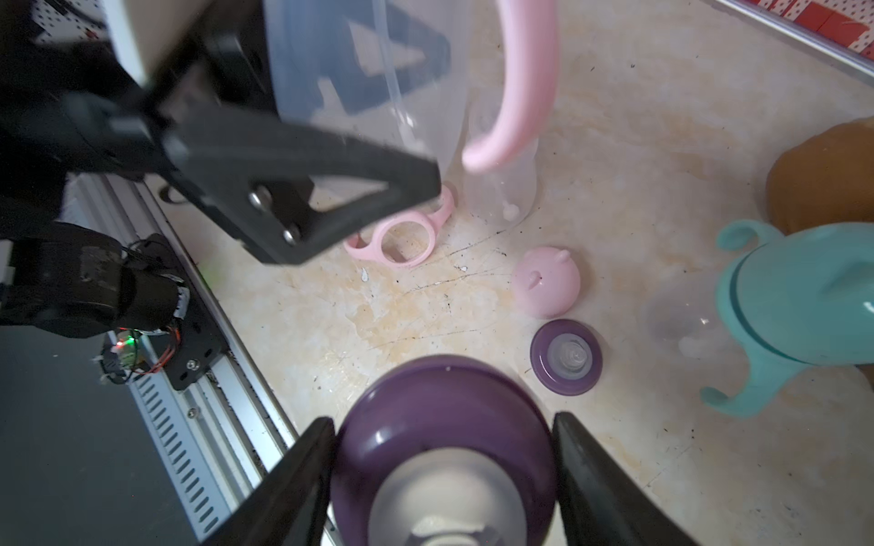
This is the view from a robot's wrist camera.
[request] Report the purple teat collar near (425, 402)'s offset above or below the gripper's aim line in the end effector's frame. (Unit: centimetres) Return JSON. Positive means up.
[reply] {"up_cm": 2.4}
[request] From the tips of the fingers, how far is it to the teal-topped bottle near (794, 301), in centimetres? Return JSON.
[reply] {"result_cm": 19.5}
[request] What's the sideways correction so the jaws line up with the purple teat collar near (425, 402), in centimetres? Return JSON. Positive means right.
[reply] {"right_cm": -0.4}
